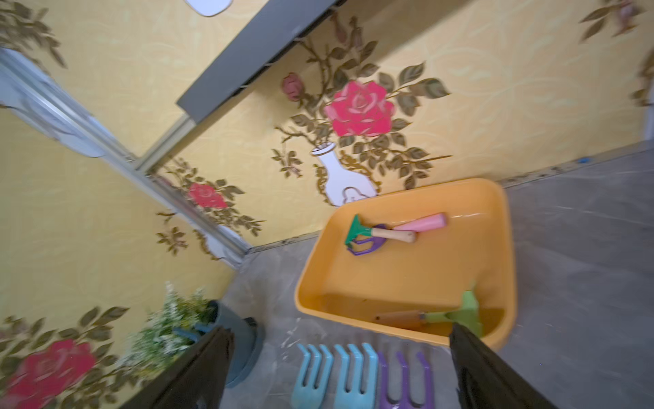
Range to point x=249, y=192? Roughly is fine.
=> ~0.69 m.
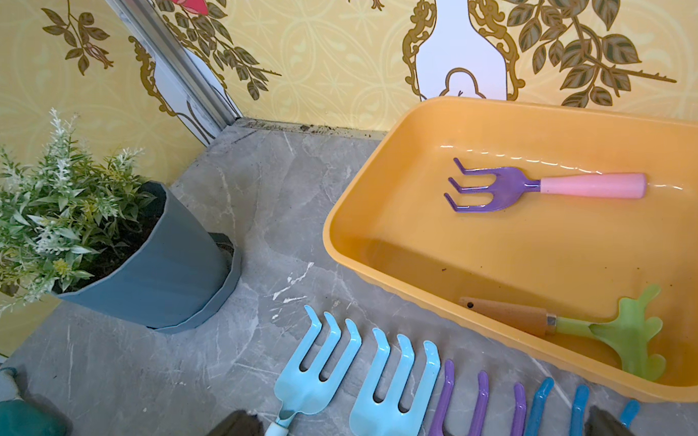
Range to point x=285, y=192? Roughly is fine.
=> ~0.56 m.
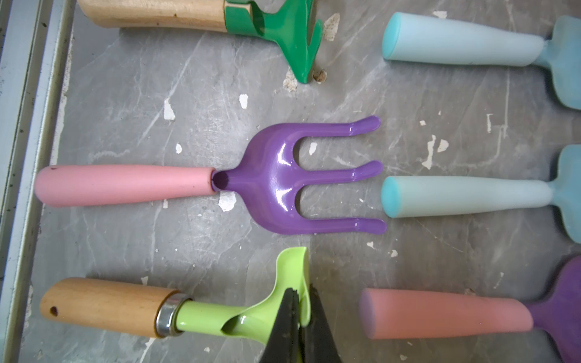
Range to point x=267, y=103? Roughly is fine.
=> ~0.15 m.
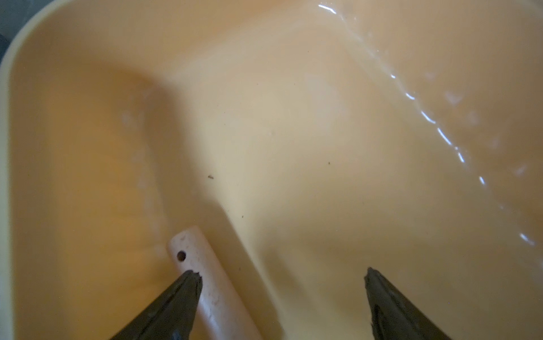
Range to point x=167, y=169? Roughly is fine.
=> ~0.16 m.
